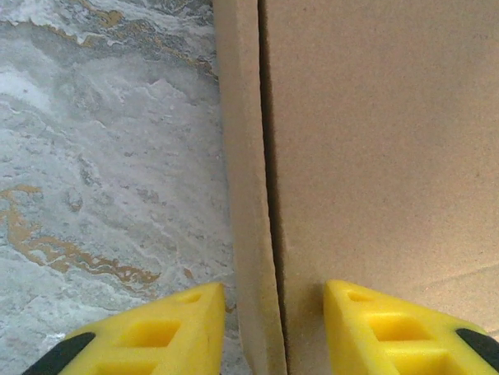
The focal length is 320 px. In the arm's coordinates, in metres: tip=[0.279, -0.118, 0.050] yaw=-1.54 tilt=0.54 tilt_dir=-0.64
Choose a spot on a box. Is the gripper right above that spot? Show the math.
Box: at (374, 95)
Where the gripper would land: (272, 299)
Gap right in the image ~ 0.036 m
Gap up in the image ~ 0.061 m
Image right, in the arm's axes = (cos(yaw), sin(yaw)) = (cos(-1.54), sin(-1.54)) = (0.031, -1.000)
Image up, in the arm's axes = (-sin(yaw), cos(yaw)) = (1.000, 0.031)
Move = gap right * image right + gap up * image up = 0.036 * (0.031, -1.000) + 0.061 * (1.000, 0.031) = (0.062, -0.034) m
New position = tip + move = (0.279, -0.118) + (0.062, -0.034) = (0.341, -0.152) m
Length of the move = sqrt(0.062**2 + (-0.034)**2) = 0.071 m
Lined up (within 0.02 m)? 0.071 >= 0.02, so no
